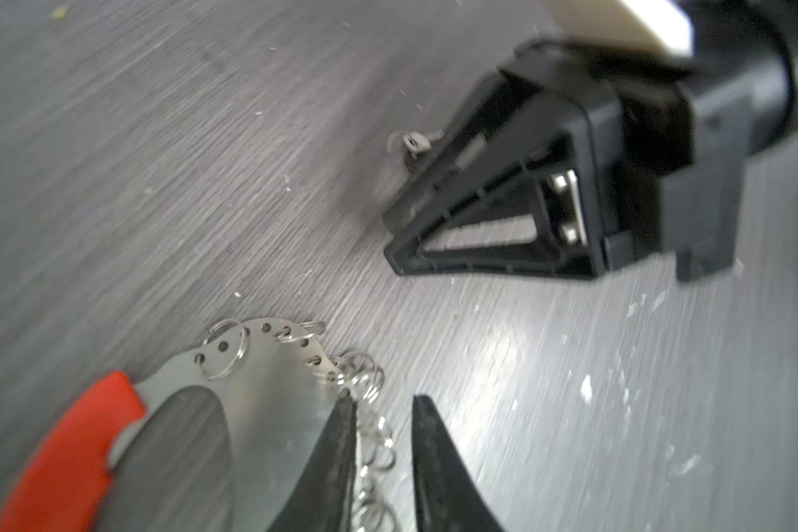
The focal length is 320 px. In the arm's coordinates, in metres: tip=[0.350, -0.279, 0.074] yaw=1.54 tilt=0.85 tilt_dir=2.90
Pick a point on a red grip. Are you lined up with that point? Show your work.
Red grip: at (61, 489)
Going straight down, the gripper lands at: (349, 398)
Gap right in the picture ≈ -0.102 m
Gap up in the picture ≈ -0.024 m
Picture right, in the arm's axes = (cos(yaw), sin(yaw)) = (cos(1.54), sin(1.54)) = (0.031, 1.000)
Picture up, in the arm's axes = (-sin(yaw), cos(yaw)) = (-1.000, 0.031)
Move = gap right × picture right + gap up × picture up = -0.102 × (0.031, 1.000) + (-0.024) × (-1.000, 0.031) = (0.021, -0.103) m
Target = tip + move = (0.350, -0.279) + (0.021, -0.103) = (0.371, -0.382) m
Length of the move = √(0.021² + (-0.103)²) = 0.105 m
Lined up (within 0.02 m)? 0.105 ≥ 0.02, so no
